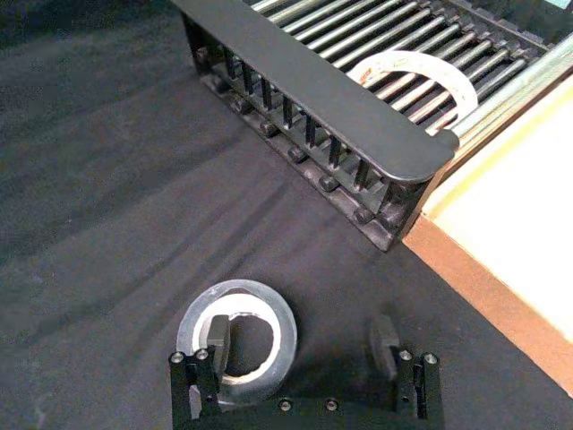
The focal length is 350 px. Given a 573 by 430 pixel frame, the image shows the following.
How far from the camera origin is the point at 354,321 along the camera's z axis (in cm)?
20.0

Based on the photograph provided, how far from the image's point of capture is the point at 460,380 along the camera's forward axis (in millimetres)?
183

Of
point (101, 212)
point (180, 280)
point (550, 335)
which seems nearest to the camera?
point (550, 335)

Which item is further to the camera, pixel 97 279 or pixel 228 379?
pixel 97 279

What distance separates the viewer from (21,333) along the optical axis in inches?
7.97

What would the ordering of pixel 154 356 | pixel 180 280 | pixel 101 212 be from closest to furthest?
pixel 154 356 → pixel 180 280 → pixel 101 212

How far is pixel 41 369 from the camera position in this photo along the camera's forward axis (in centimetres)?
19.2

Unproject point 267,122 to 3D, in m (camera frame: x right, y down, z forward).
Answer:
(-0.016, -0.073, 0.261)

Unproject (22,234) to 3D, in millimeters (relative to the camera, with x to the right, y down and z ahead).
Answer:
(-179, 9, 235)

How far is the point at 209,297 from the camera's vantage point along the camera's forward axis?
0.188 meters

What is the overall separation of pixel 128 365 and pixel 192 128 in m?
0.175

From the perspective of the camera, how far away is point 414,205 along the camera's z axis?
169 millimetres

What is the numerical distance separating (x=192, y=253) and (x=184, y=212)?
0.032 m

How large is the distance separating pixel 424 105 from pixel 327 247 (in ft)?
0.450

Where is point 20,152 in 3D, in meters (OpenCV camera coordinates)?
(-0.209, -0.053, 0.271)

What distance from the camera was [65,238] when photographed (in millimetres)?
233

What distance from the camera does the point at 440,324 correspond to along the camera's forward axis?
0.198m

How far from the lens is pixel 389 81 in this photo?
0.945 ft

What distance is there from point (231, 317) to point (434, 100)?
0.703 feet

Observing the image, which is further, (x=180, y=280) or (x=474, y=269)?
(x=180, y=280)

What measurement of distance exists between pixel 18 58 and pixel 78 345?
0.957 feet

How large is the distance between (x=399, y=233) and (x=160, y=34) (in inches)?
11.90

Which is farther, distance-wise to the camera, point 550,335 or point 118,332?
point 118,332
